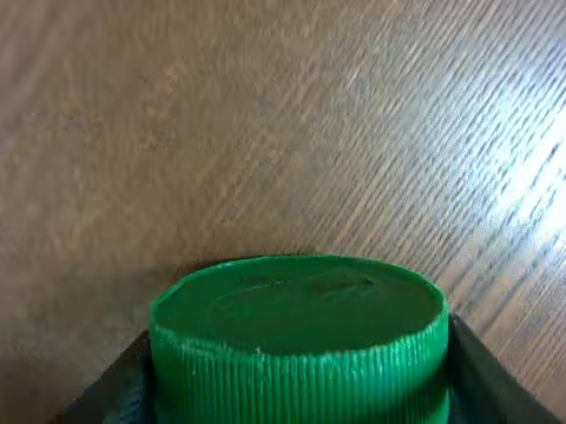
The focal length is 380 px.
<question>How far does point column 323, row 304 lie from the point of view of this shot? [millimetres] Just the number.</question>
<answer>89</answer>
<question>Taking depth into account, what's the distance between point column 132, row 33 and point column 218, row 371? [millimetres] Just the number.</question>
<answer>98</answer>
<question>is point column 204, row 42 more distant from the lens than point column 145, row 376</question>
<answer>yes</answer>
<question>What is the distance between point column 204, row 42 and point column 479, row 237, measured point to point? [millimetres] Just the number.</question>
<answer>111</answer>
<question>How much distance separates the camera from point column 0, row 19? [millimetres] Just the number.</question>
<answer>110</answer>
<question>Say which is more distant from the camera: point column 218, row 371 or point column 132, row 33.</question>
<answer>point column 132, row 33</answer>
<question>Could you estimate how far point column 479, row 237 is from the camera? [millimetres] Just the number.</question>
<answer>132</answer>
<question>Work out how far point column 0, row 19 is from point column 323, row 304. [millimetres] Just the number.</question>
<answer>120</answer>
